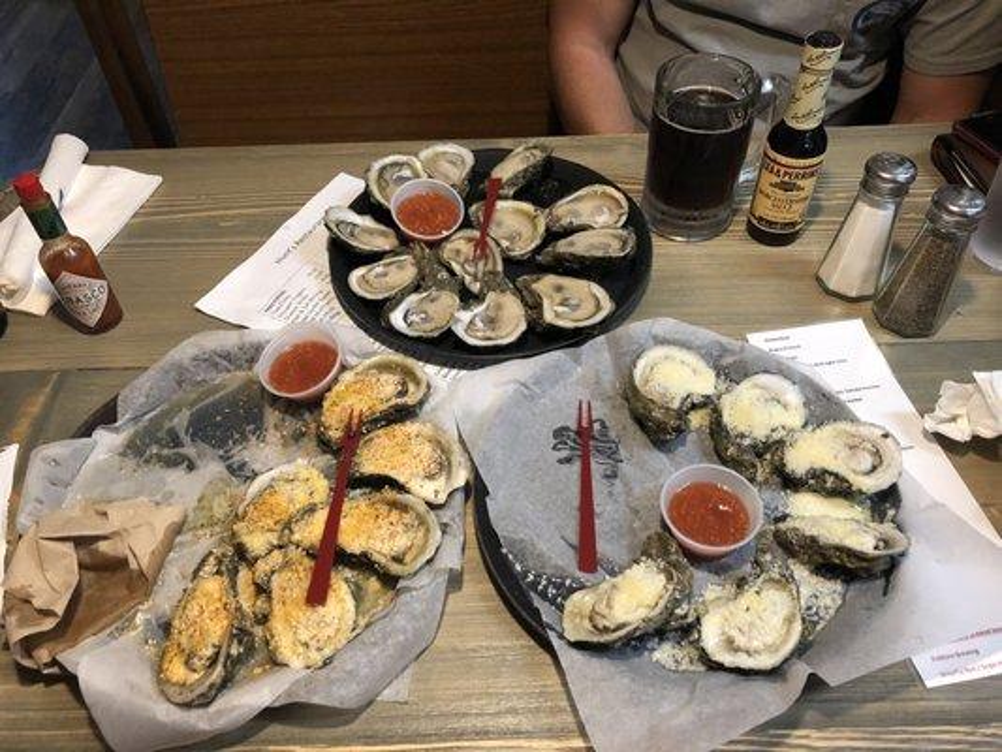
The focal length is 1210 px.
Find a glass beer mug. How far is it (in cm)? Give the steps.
Location: (704, 141)
Edge pixels: (672, 237), (732, 59)
Size in the image = √((732 − 672)² + (237 − 59)²) = 188 px
True size ≈ 13.7 cm
Distance from the camera = focal length × true size / size in the image = 1210 × 13.7 / 188 = 88.2 cm
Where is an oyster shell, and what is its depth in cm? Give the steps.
Location: (203, 634)
Edge pixels: (187, 704), (226, 548)
Size in the image = √((226 − 187)² + (704 − 548)²) = 161 px
True size ≈ 9.2 cm
Distance from the camera = focal length × true size / size in the image = 1210 × 9.2 / 161 = 69.1 cm
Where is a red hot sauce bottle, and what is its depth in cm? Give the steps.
Location: (68, 262)
Edge pixels: (21, 175), (106, 329)
Size in the image = √((106 − 21)² + (329 − 175)²) = 176 px
True size ≈ 12.1 cm
Distance from the camera = focal length × true size / size in the image = 1210 × 12.1 / 176 = 83.2 cm
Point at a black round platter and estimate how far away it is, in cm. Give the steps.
Location: (531, 341)
Edge pixels: (343, 307), (647, 243)
Size in the image = √((647 − 343)² + (307 − 243)²) = 311 px
True size ≈ 22.3 cm
Distance from the camera = focal length × true size / size in the image = 1210 × 22.3 / 311 = 86.8 cm
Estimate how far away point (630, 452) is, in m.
0.78
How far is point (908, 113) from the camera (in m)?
1.04
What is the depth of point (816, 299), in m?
0.88
